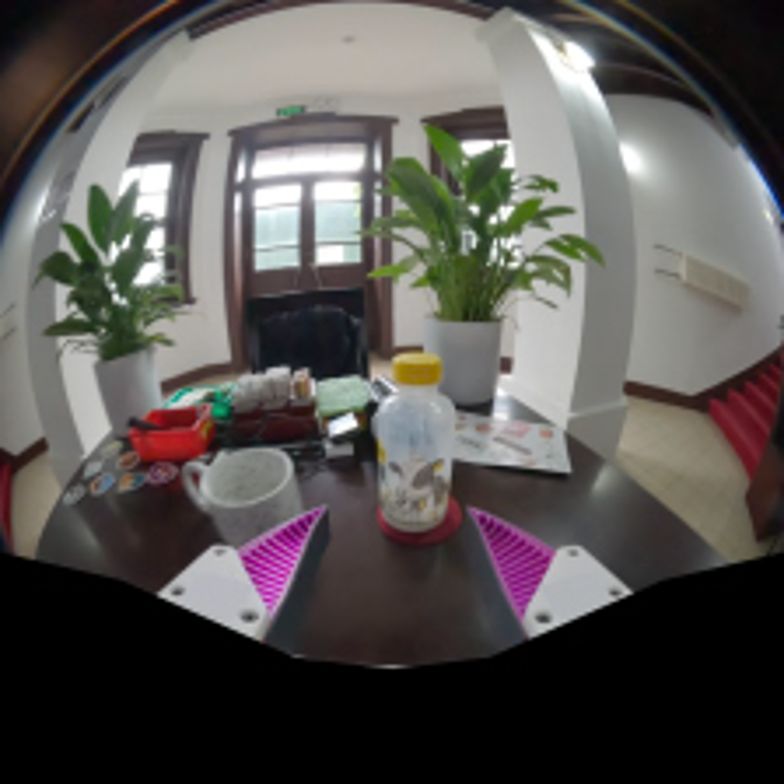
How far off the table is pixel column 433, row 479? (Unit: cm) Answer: 7.2
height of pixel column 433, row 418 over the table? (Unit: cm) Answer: 12.6
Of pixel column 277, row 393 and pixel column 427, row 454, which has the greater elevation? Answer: pixel column 427, row 454
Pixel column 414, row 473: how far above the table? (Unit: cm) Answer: 8.0
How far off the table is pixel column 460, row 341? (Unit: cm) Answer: 12.6
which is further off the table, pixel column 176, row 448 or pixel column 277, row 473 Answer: pixel column 277, row 473
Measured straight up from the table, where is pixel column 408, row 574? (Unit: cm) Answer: 0.0
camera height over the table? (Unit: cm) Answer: 23.3
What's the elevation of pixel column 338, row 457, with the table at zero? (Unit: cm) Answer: 0.0
